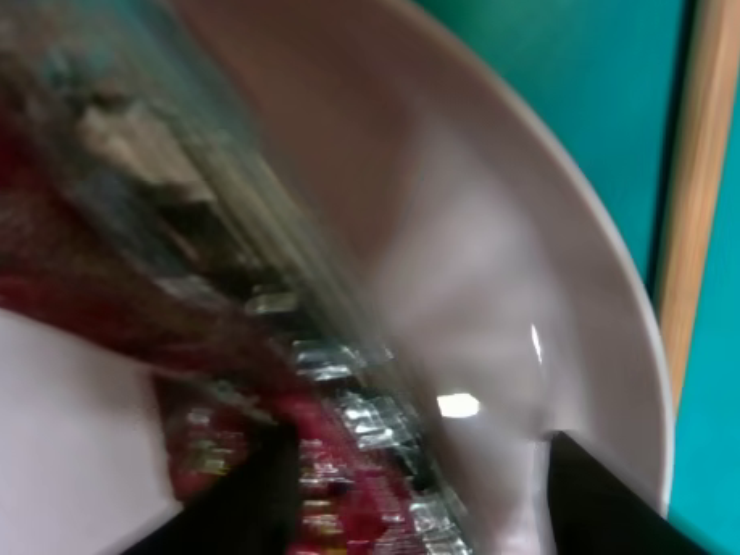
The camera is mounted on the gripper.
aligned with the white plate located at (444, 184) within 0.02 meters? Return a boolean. False
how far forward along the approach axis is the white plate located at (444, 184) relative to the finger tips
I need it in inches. 0.4
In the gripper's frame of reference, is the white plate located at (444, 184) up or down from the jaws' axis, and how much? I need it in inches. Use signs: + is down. -1.8
